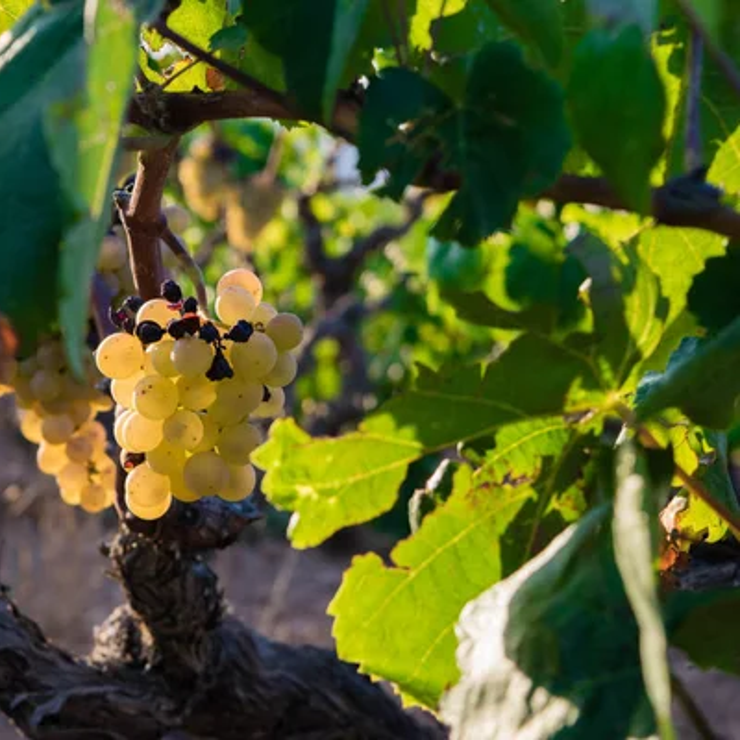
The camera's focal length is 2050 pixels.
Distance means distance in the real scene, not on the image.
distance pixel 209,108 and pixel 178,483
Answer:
14.2 cm.
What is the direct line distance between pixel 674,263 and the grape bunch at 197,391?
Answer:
16.1 cm.
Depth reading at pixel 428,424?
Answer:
58.8 cm.
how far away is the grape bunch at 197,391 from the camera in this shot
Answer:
67.0 cm.
